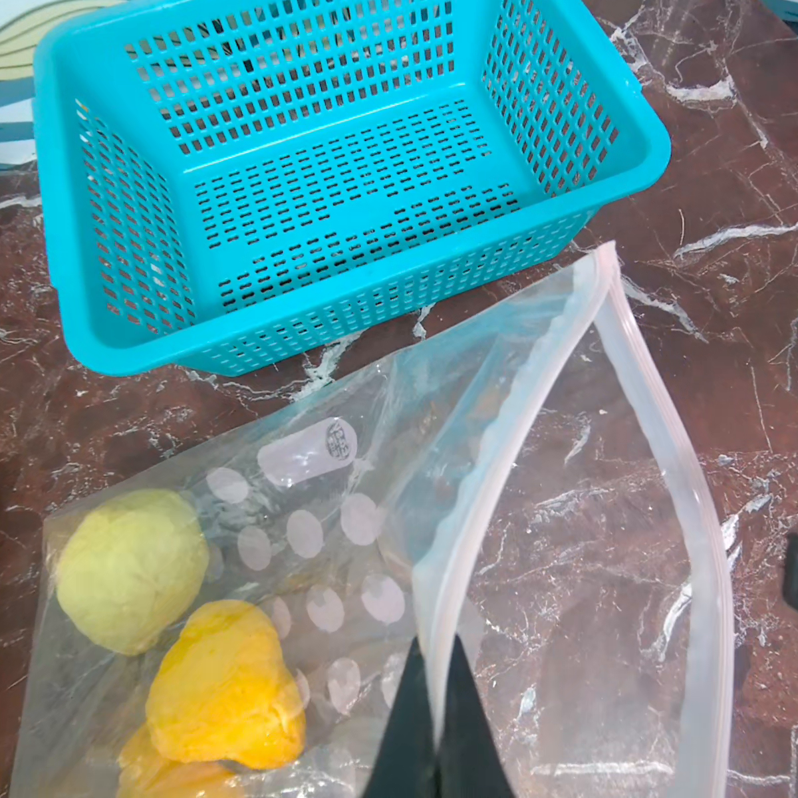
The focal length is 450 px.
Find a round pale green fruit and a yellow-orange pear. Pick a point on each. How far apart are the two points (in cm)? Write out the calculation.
Round pale green fruit: at (132, 570), depth ≈ 24.5 cm
Yellow-orange pear: at (226, 683), depth ≈ 23.0 cm
Gap across the image ≈ 7.6 cm
Depth gap = 24.5 - 23.0 = 1.5 cm
Straight-line distance = √(gap across the image² + depth gap²) = √(7.6² + 1.5²) = 7.7 cm
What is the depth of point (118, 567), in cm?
24.3
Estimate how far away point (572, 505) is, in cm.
30.2
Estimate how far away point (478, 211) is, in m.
0.377
